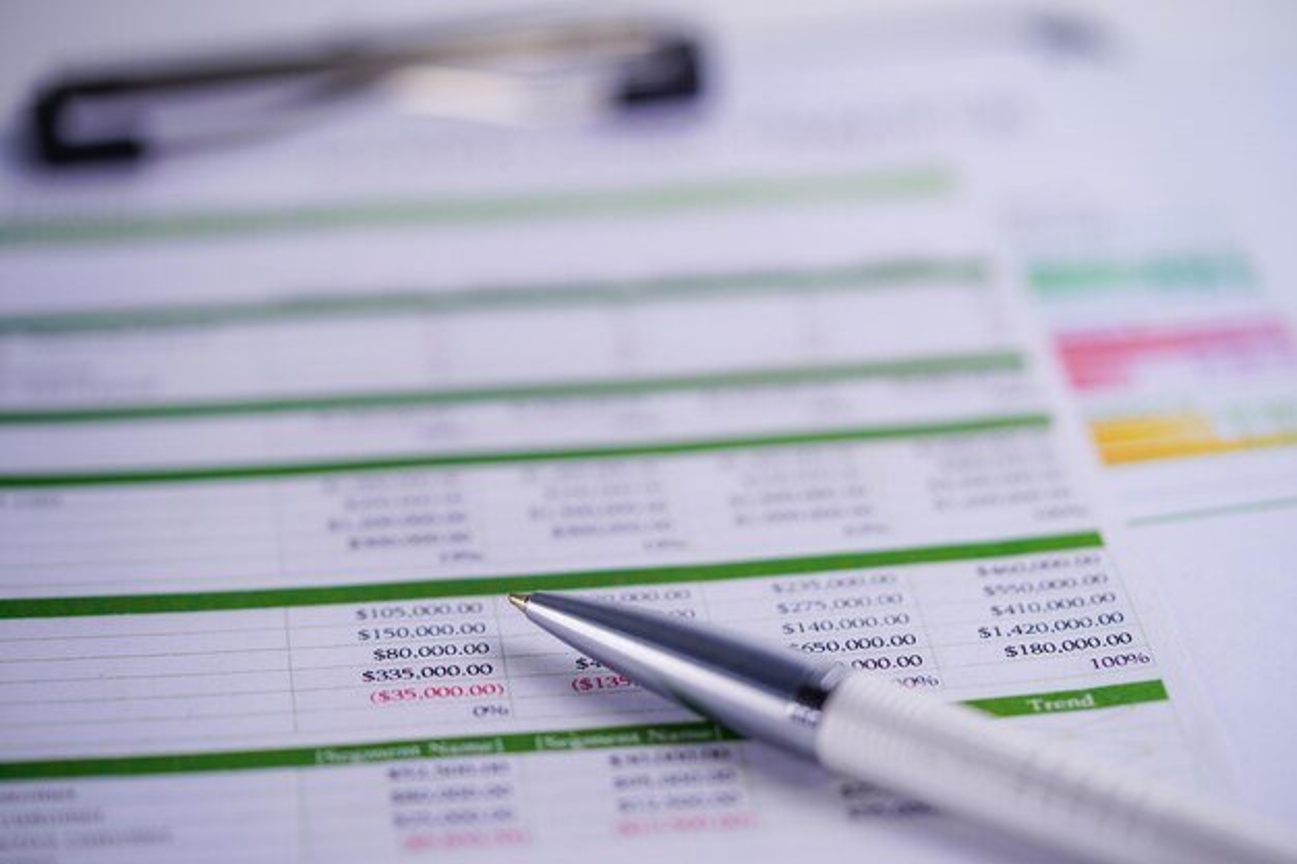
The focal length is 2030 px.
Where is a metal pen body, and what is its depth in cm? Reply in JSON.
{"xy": [697, 668], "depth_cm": 19.0}
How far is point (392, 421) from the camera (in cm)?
22.7
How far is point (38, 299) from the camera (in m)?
0.241
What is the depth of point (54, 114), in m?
0.254
